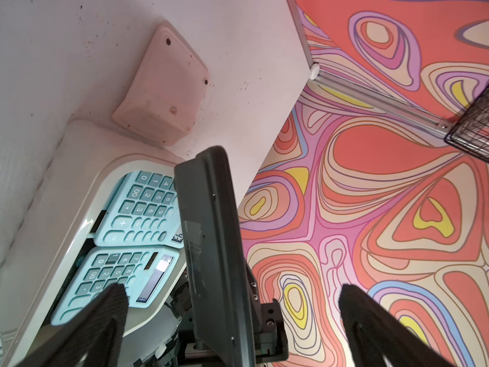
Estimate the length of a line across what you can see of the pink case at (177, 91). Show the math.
Real size ≈ 10.8 cm
Endpoints: (137, 70), (200, 103)
Apparent size = √((200 − 137)² + (103 − 70)²) = 71 px
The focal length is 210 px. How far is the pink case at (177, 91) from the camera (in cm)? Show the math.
Depth = focal length × real size / apparent size = 210 × 10.8 / 71 = 31.9 cm
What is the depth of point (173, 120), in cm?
32.8
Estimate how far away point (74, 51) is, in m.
0.226
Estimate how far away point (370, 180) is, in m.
0.675
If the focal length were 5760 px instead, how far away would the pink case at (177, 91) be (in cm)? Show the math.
Depth = focal length × real size / apparent size = 5760 × 10.8 / 71 = 876.2 cm
